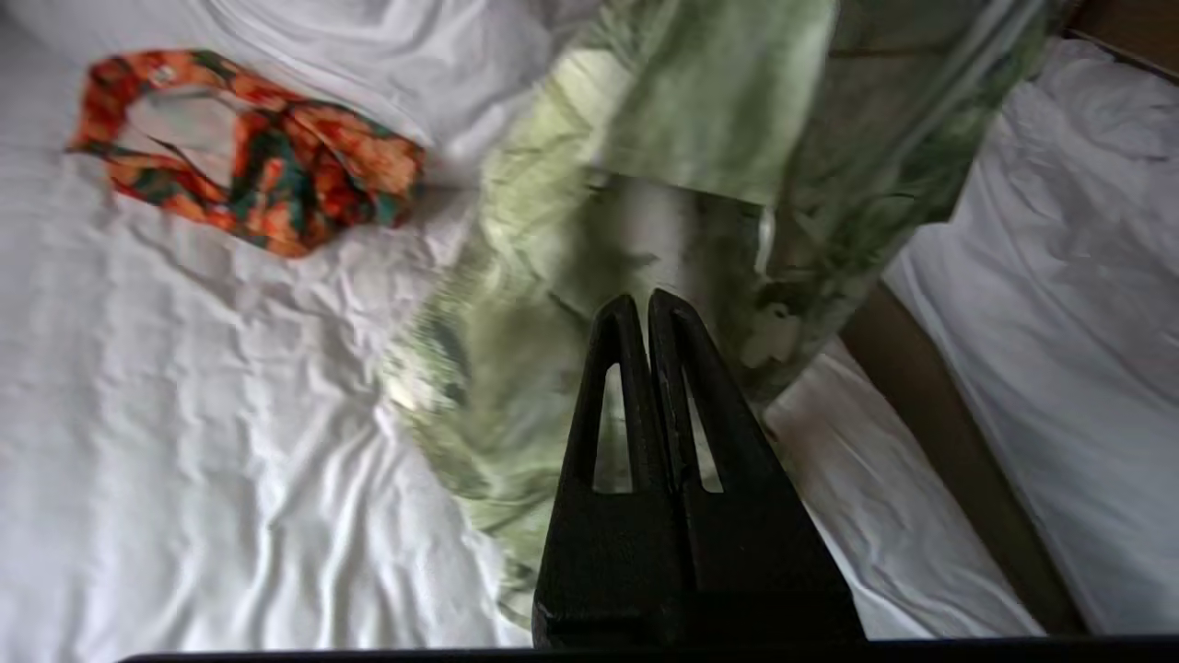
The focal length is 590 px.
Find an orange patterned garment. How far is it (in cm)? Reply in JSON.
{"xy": [321, 171], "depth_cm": 75.9}
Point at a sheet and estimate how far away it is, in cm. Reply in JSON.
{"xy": [1033, 284], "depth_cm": 112.3}
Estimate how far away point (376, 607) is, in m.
0.54
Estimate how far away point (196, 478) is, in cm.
56.8
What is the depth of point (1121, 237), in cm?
121.3
